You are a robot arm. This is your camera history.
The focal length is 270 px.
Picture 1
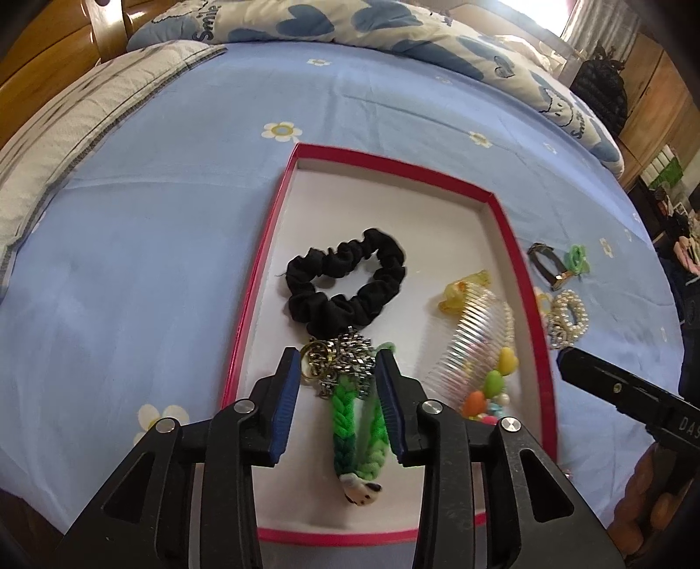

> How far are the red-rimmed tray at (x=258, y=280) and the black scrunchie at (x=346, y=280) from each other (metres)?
0.060 m
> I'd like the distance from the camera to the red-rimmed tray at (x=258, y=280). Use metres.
0.157 m
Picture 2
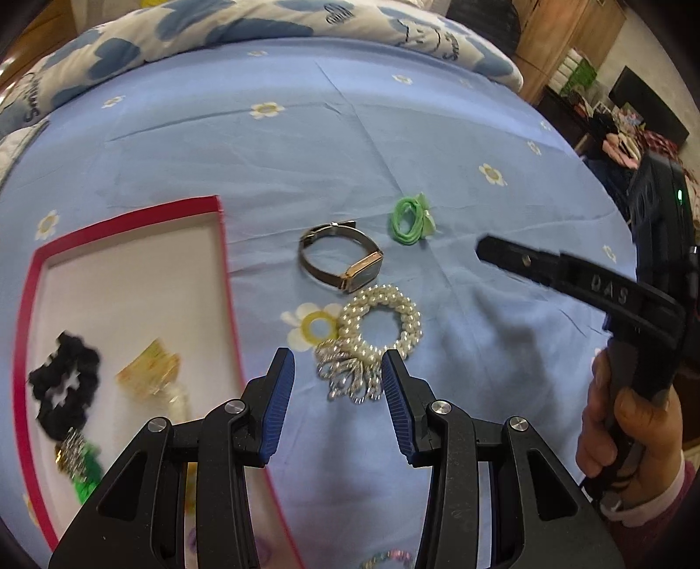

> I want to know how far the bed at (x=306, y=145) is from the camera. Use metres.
0.267 m
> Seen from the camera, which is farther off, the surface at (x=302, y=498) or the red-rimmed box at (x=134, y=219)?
the red-rimmed box at (x=134, y=219)
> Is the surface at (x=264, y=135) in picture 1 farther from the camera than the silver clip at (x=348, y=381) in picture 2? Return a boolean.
true
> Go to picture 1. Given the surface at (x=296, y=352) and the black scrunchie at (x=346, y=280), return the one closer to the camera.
the surface at (x=296, y=352)
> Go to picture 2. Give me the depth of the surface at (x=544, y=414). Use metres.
0.167 m
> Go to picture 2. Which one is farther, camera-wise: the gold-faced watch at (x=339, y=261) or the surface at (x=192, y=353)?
the gold-faced watch at (x=339, y=261)
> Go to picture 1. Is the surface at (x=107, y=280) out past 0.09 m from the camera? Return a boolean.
true
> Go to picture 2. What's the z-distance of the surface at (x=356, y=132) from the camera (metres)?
0.294 m
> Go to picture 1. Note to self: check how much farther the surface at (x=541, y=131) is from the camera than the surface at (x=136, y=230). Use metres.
0.334 m
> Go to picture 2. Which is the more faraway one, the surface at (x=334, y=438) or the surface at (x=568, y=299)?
the surface at (x=568, y=299)
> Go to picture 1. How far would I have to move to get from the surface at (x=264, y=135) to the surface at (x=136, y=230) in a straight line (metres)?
0.169 m
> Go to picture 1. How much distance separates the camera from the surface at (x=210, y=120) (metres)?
0.261 m
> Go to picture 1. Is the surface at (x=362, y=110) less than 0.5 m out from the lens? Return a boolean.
true
